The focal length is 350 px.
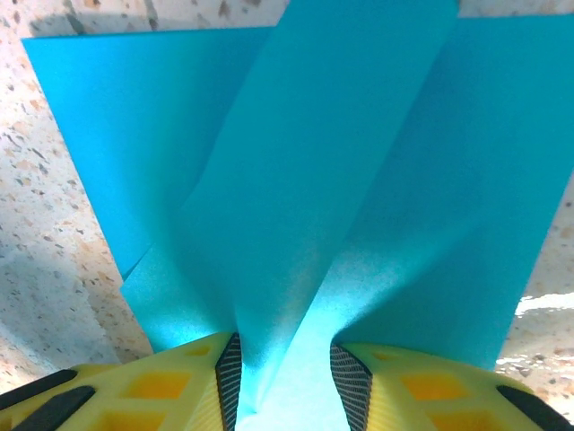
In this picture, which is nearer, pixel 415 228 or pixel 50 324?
pixel 415 228

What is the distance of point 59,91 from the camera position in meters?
0.070

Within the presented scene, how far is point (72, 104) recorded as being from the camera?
0.233ft

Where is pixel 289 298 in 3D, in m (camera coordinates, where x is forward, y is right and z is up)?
(0.082, 0.000, -0.018)

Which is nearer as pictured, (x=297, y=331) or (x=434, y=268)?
(x=434, y=268)

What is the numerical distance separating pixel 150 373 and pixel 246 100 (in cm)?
5.6

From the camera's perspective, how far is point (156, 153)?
0.234 ft

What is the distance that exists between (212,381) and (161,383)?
0.037 feet

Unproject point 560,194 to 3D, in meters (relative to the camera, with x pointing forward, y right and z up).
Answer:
(0.053, 0.042, 0.004)

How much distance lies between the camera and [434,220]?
0.062 m

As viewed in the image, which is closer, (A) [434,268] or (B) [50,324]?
(A) [434,268]

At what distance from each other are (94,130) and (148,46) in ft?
0.078

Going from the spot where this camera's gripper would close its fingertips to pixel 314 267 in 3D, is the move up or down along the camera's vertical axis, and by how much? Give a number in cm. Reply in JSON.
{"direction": "up", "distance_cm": 2.4}

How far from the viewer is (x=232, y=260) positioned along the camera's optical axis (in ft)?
0.263

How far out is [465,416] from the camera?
0.057 meters

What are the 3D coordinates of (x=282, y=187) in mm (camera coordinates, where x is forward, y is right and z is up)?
(67, -1, 6)

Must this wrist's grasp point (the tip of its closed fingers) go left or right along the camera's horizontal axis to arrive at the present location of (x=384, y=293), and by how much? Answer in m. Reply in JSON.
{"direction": "right", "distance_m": 0.019}

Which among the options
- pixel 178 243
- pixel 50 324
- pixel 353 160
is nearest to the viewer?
pixel 353 160

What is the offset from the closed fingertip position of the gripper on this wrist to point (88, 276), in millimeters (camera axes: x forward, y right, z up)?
(11, -61, 18)

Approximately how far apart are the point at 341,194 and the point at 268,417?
9.0 cm

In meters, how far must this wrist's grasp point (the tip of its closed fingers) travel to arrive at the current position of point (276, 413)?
0.036

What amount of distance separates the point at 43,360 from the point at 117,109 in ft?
0.443

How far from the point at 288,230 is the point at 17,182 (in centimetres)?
7.4

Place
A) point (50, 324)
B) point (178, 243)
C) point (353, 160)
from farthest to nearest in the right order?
point (50, 324) → point (178, 243) → point (353, 160)

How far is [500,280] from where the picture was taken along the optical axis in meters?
0.064

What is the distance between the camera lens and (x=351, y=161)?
6.1 cm

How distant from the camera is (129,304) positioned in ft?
0.339
